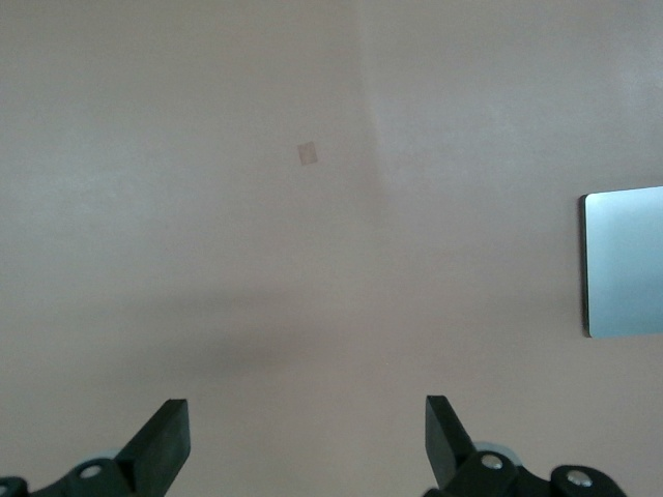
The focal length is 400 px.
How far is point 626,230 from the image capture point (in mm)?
558

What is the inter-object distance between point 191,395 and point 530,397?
51.6 centimetres

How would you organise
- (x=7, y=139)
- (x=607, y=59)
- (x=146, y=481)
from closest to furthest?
(x=146, y=481) < (x=607, y=59) < (x=7, y=139)

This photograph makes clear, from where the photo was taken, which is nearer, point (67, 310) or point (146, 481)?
point (146, 481)

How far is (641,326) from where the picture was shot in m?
0.574

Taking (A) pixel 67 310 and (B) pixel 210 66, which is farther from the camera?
(A) pixel 67 310

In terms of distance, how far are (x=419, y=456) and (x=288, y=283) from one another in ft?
1.099

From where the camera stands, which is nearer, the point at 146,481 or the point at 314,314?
the point at 146,481

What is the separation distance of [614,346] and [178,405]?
645 mm

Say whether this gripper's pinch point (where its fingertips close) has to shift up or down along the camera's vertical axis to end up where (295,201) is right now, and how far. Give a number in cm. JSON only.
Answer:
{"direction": "up", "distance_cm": 13.6}

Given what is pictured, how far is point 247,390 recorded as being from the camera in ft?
2.008

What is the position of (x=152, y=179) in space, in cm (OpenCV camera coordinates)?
(-26.3, -10.6, 57.8)

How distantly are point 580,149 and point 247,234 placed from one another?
0.483 metres

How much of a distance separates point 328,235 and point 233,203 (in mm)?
145

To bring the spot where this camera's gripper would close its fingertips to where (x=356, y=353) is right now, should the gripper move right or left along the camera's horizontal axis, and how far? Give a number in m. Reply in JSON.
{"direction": "right", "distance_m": 0.043}

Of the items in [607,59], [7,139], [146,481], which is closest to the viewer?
[146,481]

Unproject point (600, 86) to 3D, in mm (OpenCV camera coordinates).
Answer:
(361, -227, 540)

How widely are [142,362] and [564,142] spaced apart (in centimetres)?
69.5

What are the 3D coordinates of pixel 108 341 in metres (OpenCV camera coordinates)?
(-0.347, 0.135, 0.611)

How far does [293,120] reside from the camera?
0.561 m

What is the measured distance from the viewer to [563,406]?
598mm

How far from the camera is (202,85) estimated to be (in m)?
0.559

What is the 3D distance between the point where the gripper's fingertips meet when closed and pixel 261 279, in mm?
438

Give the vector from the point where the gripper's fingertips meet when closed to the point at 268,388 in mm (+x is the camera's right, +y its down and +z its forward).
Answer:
(-90, 145, 446)

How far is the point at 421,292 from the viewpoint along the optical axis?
0.585 m

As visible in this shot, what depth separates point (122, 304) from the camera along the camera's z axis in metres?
0.603

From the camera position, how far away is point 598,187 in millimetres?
557
